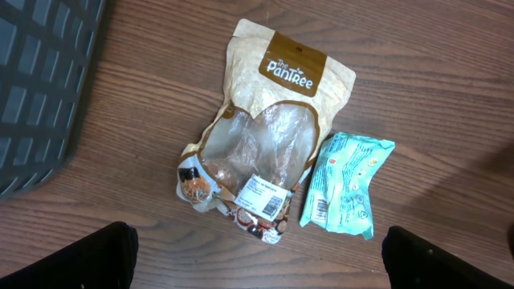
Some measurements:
### The beige Pantree snack bag — real length? Roughly is fine.
0.21 meters

### What does the beige Pantree snack bag measure across? Roughly is fine.
0.12 meters

### Please determine how far apart the teal packet at (354,155) and the beige Pantree snack bag at (243,168) are. Roughly is fine.
0.12 meters

